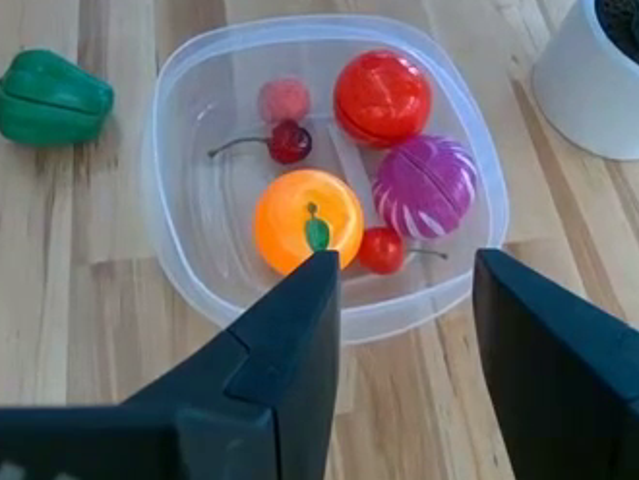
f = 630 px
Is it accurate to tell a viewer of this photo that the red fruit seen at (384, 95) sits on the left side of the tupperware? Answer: No
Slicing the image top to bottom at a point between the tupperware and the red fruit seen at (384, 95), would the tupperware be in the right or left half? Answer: Left
